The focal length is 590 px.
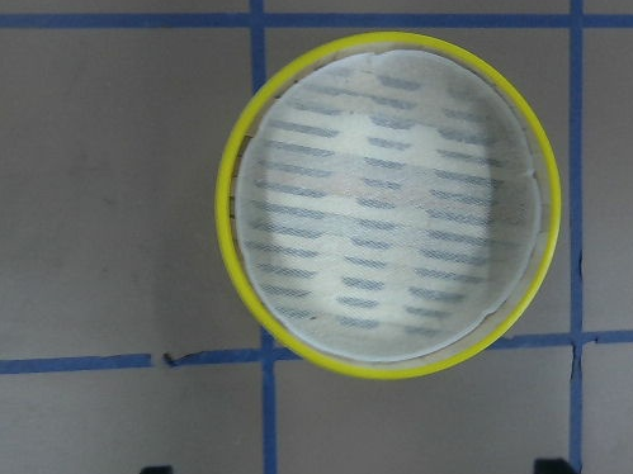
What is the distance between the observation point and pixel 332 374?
43.4 cm

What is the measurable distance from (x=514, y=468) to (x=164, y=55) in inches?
15.93

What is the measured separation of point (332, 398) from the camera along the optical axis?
43.5 centimetres

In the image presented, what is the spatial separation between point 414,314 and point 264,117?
172 millimetres

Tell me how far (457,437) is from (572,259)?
0.163 meters

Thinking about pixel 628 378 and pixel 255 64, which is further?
pixel 628 378

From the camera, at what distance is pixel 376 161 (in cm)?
40.8

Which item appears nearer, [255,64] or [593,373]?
[255,64]

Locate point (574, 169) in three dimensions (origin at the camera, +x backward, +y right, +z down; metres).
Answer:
(-0.445, 0.194, -0.051)

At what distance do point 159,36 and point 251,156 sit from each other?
0.109m

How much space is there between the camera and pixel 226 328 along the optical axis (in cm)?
42.5

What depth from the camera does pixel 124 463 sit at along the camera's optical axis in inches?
16.60

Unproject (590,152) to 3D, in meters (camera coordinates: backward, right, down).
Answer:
(-0.445, 0.206, -0.063)

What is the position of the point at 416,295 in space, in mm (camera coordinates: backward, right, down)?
(-416, 71, 42)

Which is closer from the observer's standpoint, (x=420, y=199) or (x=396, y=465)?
(x=420, y=199)

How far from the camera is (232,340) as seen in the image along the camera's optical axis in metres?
0.426

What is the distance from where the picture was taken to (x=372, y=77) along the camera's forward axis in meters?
0.398

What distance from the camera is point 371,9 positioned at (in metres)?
0.425

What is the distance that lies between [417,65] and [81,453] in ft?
1.187

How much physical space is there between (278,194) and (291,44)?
10.9cm

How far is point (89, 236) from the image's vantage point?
0.412m
